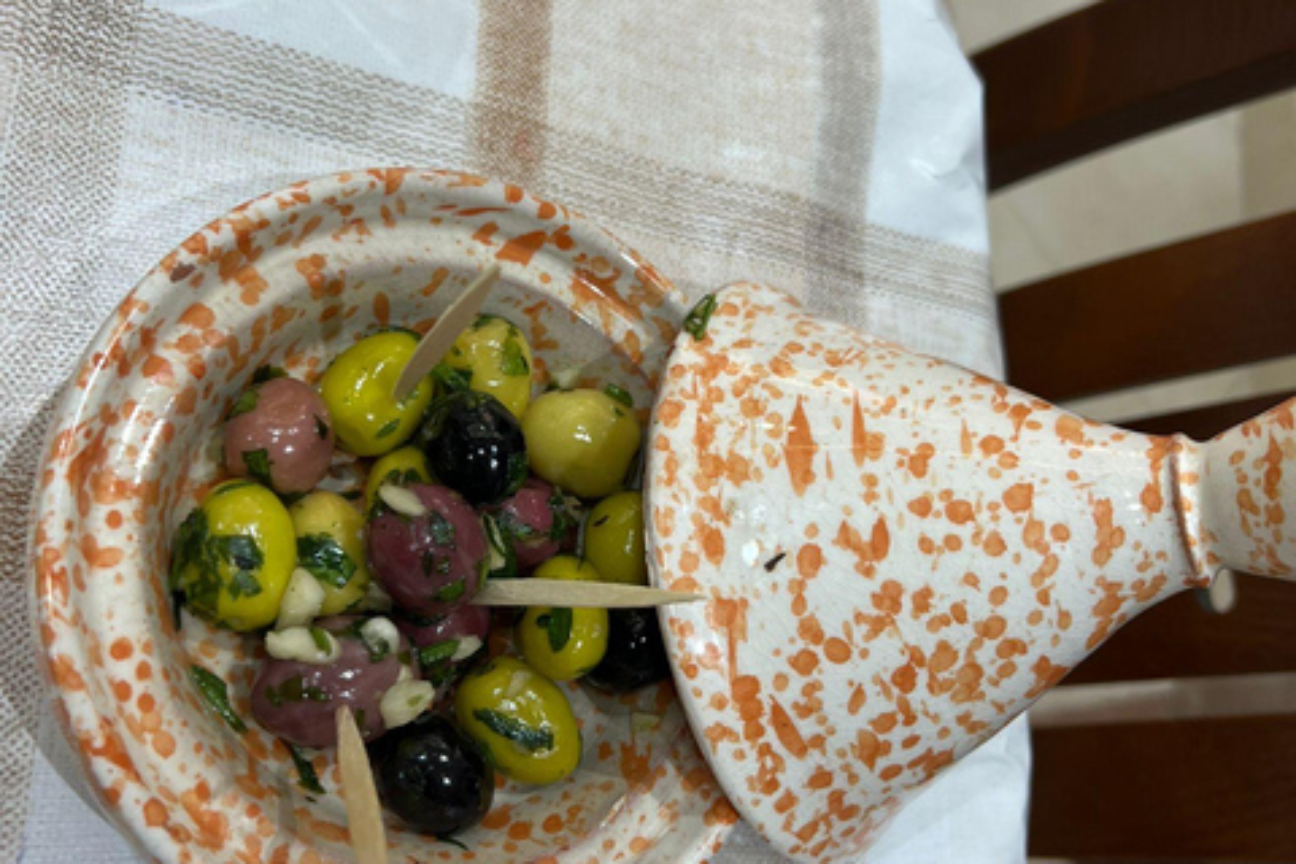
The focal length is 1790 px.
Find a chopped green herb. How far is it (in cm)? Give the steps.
Position in the image: (514, 730)
Edges: (473, 711), (552, 746)
Size in pixels = √((552 − 473)² + (746 − 711)²) = 86 px
Real size ≈ 1.4 cm
Distance = focal length × real size ÷ size in pixels = 1790 × 1.4 ÷ 86 = 29.1 cm
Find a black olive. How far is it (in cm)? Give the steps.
Position in the image: (433, 776)
Edges: (382, 738), (484, 814)
Size in pixels = √((484 − 382)² + (814 − 738)²) = 127 px
Real size ≈ 2.0 cm
Distance = focal length × real size ÷ size in pixels = 1790 × 2.0 ÷ 127 = 28.2 cm
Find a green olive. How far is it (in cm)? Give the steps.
Position in the image: (236, 557)
Edges: (225, 625), (247, 481)
Size in pixels = √((247 − 225)² + (625 − 481)²) = 146 px
Real size ≈ 2.2 cm
Distance = focal length × real size ÷ size in pixels = 1790 × 2.2 ÷ 146 = 27.0 cm
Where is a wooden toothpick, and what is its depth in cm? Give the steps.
Position in the image: (576, 595)
Edges: (479, 592), (703, 598)
Size in pixels = √((703 − 479)² + (598 − 592)²) = 224 px
Real size ≈ 3.4 cm
Distance = focal length × real size ÷ size in pixels = 1790 × 3.4 ÷ 224 = 27.2 cm
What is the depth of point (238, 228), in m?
0.270
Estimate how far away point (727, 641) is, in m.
0.283
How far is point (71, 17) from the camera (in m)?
0.313
